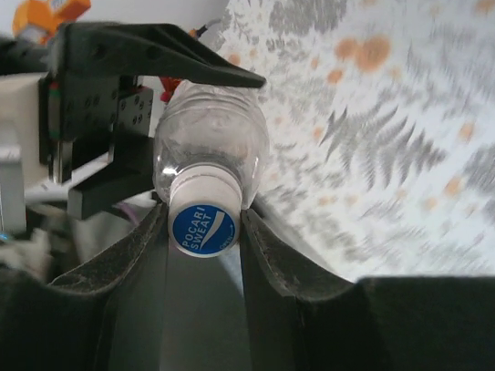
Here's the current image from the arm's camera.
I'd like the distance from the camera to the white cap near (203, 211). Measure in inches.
about 5.3 inches
